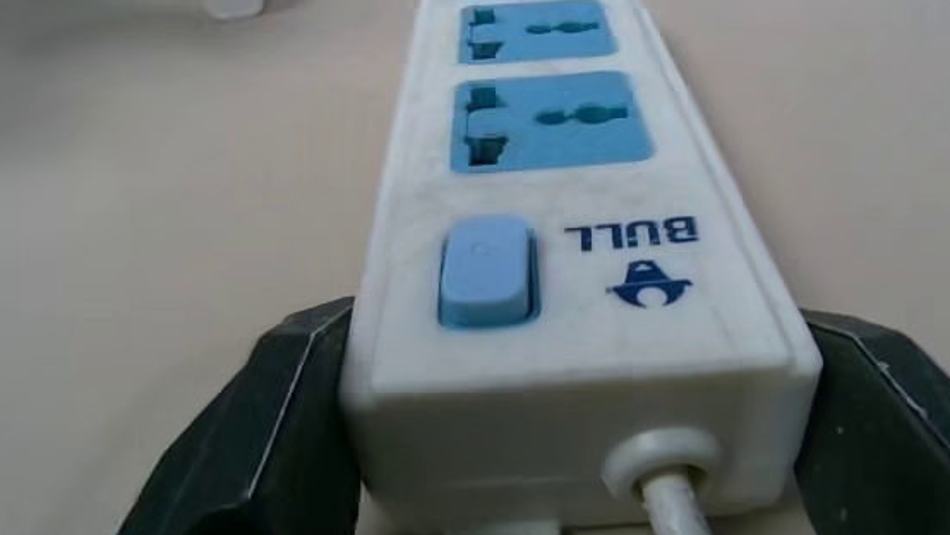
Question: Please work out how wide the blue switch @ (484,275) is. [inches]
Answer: Best guess: 0.5 in.

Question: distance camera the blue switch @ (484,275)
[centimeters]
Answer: Somewhere near 8.2 cm.

